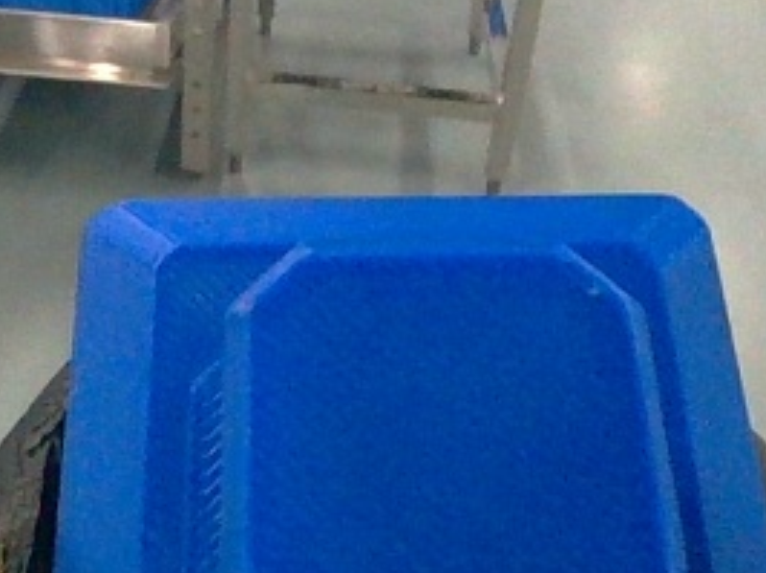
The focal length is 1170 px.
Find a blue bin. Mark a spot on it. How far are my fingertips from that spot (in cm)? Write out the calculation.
Where the fingertips would meet: at (386, 417), depth ≈ 10.0 cm
Blue bin: at (416, 522), depth ≈ 6.5 cm
Forward = object depth - fingertip depth = 6.5 - 10.0 = -3.5 cm
Right of the fingertips ≈ -0.1 cm
Down from the fingertips ≈ -0.2 cm
Distance = √(forward² + right² + down²) = √((-3.5)² + (-0.1)² + (-0.2)²) = 3.5 cm
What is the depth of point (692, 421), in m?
0.071
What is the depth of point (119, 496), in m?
0.071
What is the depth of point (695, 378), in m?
0.072
